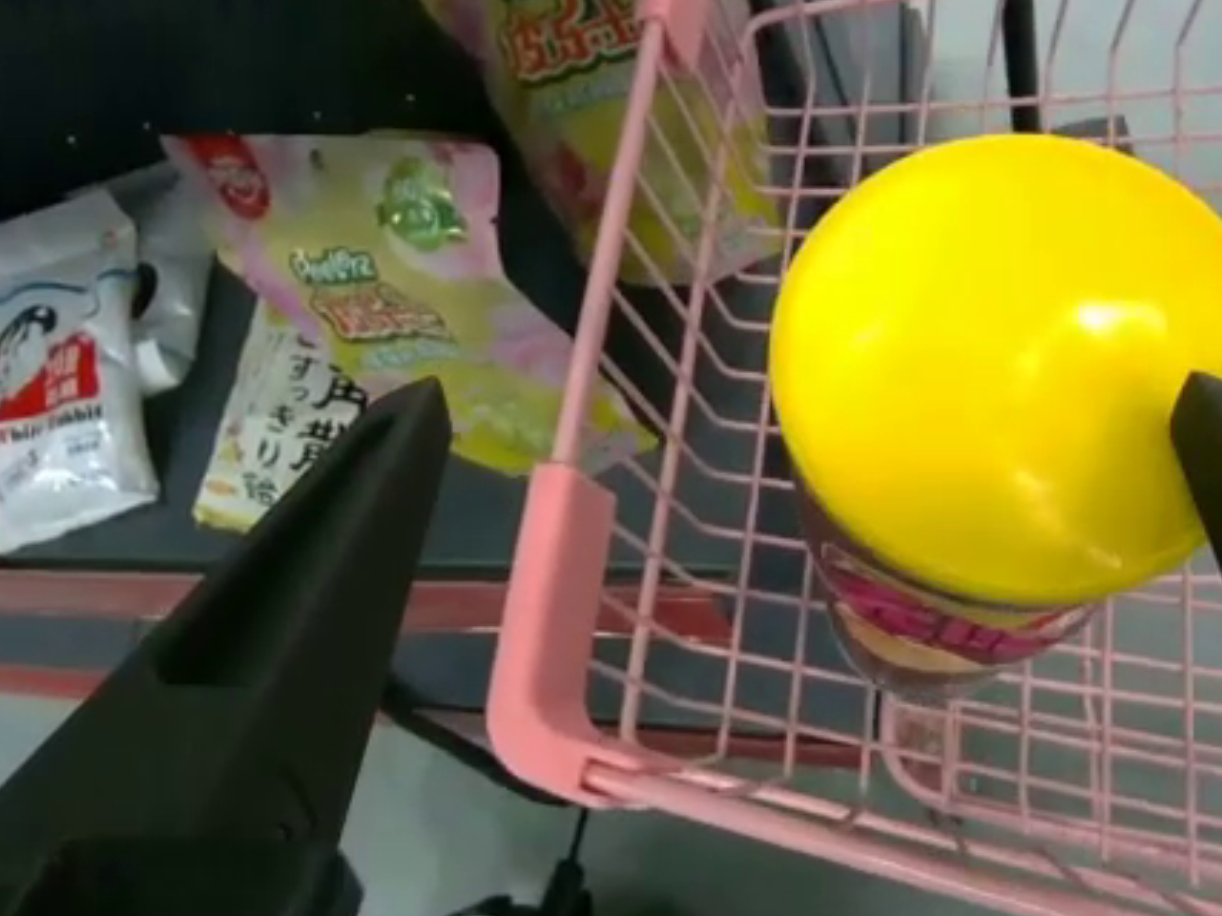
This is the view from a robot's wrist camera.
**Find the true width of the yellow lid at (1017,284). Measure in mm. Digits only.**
56

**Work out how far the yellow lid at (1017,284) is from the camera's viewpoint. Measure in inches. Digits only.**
4.7

